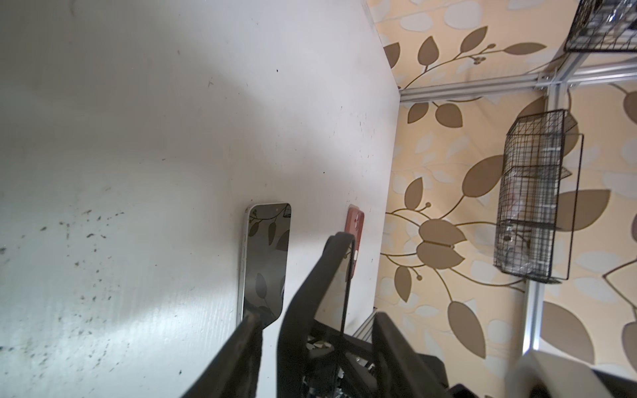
[request] Please report the distance between the lens and the surface at column 119, row 291.
[reply] 152 mm
[request] Can you tell how far the surface at column 309, row 175 is from the camera?
[reply] 336 mm
[request] How far is the surface at column 365, row 19 from where the picture was taken?
[reply] 452 mm
[request] In this picture, how far from the camera is the surface at column 242, row 167?
[reply] 229 mm
[request] Estimate how far from the lens the surface at column 241, row 49 is.
[reply] 214 mm
